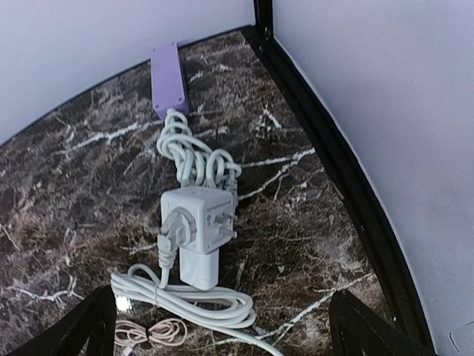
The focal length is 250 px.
What's the straight-line gap from fingertip to the purple power strip at (168, 89)?
33.9 cm.
What's the straight-line gap from fingertip to the white plug at (209, 205)?
14.8 cm.
